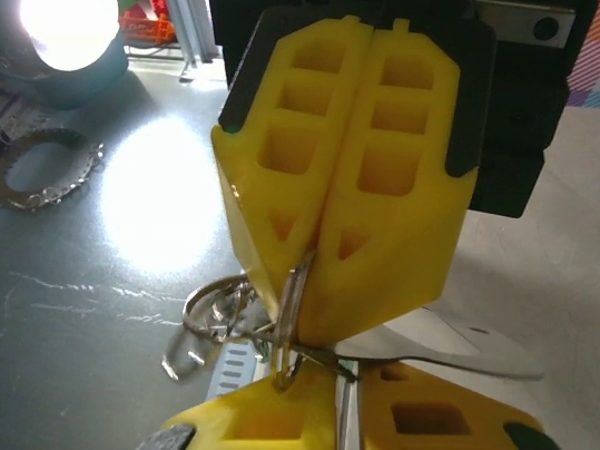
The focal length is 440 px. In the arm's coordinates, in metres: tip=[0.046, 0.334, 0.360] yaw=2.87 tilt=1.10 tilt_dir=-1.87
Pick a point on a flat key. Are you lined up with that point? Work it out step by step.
Flat key: at (345, 377)
Going straight down, the gripper lands at: (349, 380)
Error right in the image ≈ -0.001 m
Error up in the image ≈ -0.001 m
Image right, in the arm's axes = (cos(yaw), sin(yaw)) = (cos(2.87), sin(2.87)) = (-0.963, 0.268)
Image up, in the arm's axes = (-sin(yaw), cos(yaw)) = (-0.268, -0.963)
Move = error right × image right + error up × image up = -0.001 × (-0.963, 0.268) + (-0.001) × (-0.268, -0.963) = (0.001, 0.001) m
Target = tip + move = (0.046, 0.334) + (0.001, 0.001) = (0.047, 0.335) m
Distance to move = √(0.001² + 0.001²) = 0.001 m
Lined up (within 0.02 m)? 0.001 < 0.02, so yes
